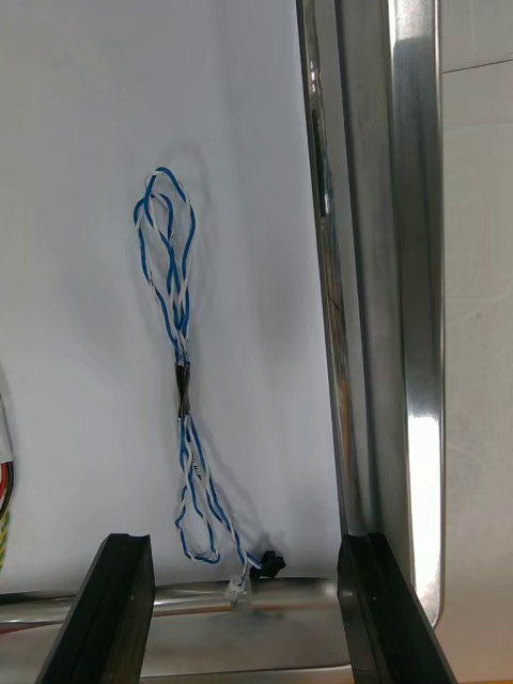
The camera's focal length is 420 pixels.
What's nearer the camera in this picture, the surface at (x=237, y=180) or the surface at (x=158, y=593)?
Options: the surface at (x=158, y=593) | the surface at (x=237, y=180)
the surface at (x=237, y=180)
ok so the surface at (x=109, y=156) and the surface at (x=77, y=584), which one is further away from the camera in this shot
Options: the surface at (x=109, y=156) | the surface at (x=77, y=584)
the surface at (x=77, y=584)
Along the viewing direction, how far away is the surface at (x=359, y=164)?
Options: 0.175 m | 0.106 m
0.106 m
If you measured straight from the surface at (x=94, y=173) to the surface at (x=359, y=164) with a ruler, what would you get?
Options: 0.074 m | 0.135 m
0.074 m
